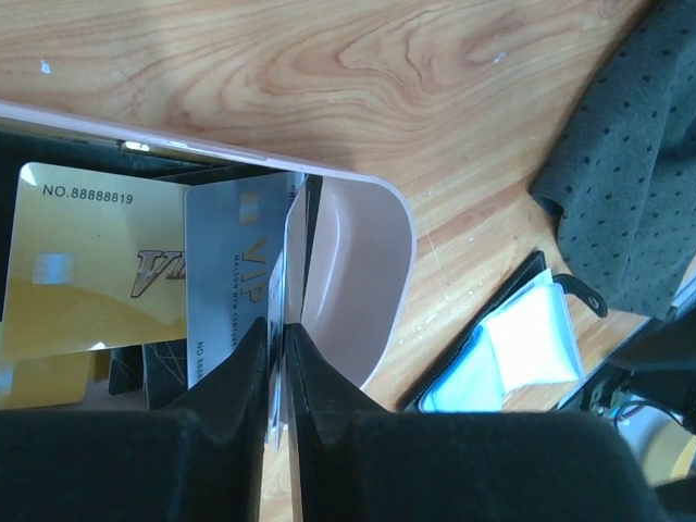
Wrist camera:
**The gold card at 96,260 width?**
48 mm

**Work out how far the card holder at 532,266 is from the camera's viewpoint.**
334 mm

